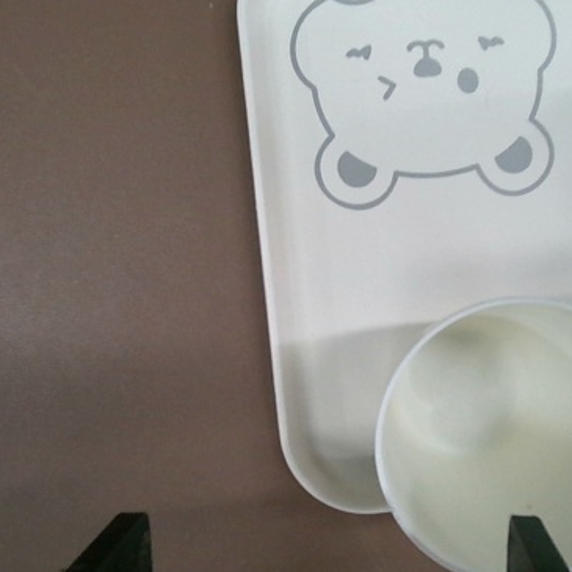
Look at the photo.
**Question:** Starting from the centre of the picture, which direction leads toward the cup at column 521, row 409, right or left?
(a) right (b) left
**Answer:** a

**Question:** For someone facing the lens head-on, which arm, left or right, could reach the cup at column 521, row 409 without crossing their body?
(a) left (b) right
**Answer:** a

